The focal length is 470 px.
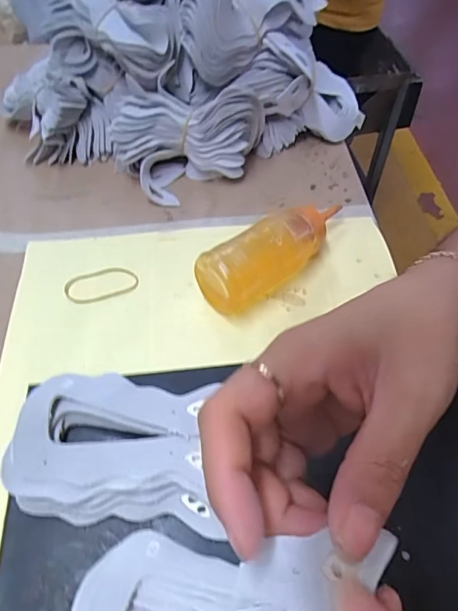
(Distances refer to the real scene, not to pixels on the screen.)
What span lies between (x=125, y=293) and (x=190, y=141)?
16.0 centimetres

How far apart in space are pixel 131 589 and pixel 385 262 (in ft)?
1.002

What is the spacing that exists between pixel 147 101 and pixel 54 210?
13.3 cm

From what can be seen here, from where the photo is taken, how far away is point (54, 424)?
11.12 inches

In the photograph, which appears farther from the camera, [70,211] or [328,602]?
[70,211]

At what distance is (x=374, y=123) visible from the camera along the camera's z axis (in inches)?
46.94

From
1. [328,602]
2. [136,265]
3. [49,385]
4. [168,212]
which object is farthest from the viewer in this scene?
[168,212]

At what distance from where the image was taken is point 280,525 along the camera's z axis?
155 mm

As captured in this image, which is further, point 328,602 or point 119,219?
point 119,219

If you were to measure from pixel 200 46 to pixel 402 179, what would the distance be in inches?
49.70

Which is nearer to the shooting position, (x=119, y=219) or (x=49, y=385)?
(x=49, y=385)

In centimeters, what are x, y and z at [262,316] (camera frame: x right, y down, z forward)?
(2.7, 0.9, 37.1)

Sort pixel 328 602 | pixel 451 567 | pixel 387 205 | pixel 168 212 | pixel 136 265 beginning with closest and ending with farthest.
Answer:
pixel 328 602 → pixel 451 567 → pixel 136 265 → pixel 168 212 → pixel 387 205

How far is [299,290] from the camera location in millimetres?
385

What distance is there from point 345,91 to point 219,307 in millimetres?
283

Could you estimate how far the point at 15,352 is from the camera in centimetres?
35.2

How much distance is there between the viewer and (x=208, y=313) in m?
0.373

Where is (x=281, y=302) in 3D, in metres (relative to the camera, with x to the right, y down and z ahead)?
(0.043, -0.003, 0.380)

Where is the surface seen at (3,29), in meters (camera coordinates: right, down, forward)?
(-0.321, -0.393, 0.668)

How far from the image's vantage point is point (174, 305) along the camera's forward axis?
380 mm

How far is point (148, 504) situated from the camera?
0.263 m

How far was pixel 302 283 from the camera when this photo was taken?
0.387 metres

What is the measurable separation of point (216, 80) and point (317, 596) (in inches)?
17.09
